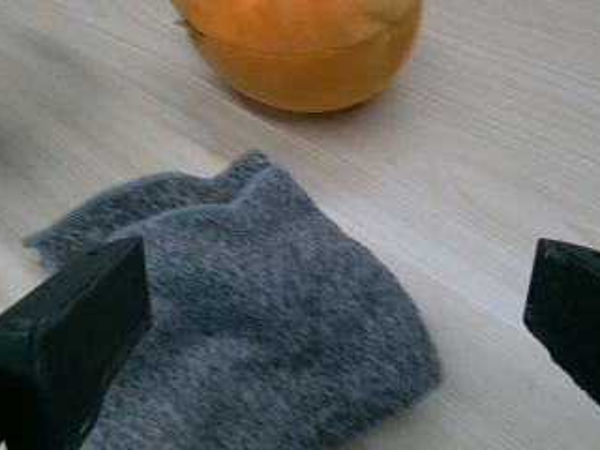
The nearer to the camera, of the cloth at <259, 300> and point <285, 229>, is the cloth at <259, 300>.
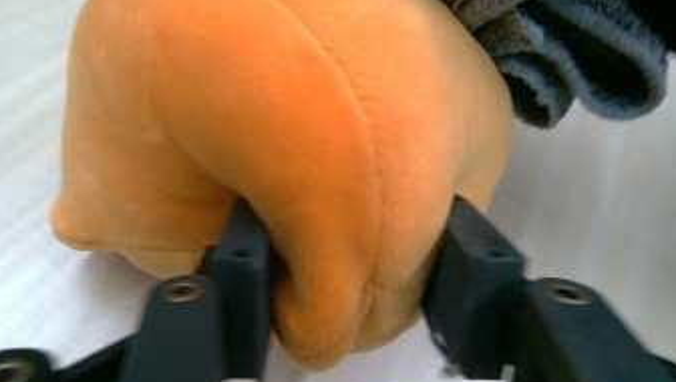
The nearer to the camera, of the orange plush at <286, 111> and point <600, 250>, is the orange plush at <286, 111>.
